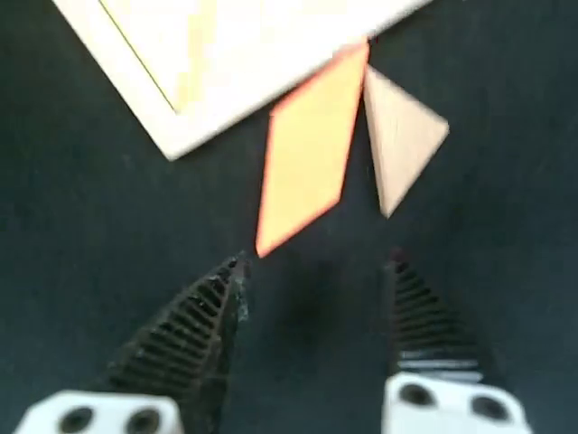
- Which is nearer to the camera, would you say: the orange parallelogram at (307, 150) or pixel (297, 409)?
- The orange parallelogram at (307, 150).
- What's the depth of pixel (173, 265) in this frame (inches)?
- 5.9 inches or so.
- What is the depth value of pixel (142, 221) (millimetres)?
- It's about 142 millimetres away.
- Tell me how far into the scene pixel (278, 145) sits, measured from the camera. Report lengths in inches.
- Estimated at 5.4 inches.
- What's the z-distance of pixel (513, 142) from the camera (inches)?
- Estimated at 5.9 inches.
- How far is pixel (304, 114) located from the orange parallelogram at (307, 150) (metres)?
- Just about 0.012 metres.
